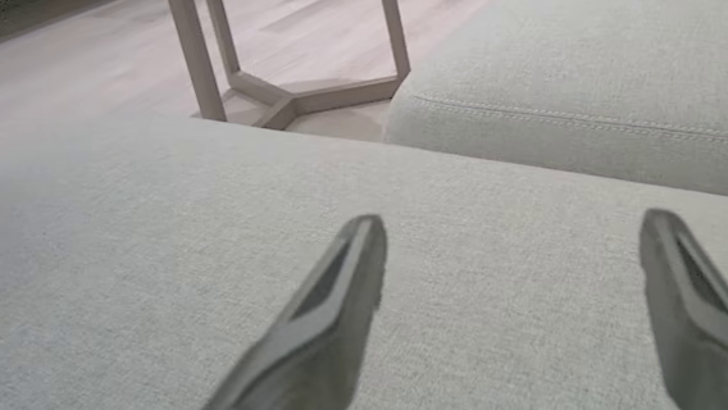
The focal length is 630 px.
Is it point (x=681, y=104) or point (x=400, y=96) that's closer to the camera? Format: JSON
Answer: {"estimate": "point (x=681, y=104)"}
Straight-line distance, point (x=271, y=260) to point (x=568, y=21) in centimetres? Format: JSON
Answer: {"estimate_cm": 44.8}
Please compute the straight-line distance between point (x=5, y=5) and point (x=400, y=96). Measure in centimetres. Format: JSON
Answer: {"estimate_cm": 250.5}
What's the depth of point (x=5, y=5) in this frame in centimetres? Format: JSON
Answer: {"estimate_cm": 264.4}
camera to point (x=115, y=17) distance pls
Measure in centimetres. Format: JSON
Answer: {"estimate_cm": 230.5}
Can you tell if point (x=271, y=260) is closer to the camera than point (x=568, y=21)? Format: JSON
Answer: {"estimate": true}
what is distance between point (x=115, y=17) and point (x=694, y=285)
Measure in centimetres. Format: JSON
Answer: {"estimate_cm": 246.9}
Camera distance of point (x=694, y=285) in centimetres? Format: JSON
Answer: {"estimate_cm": 8.1}
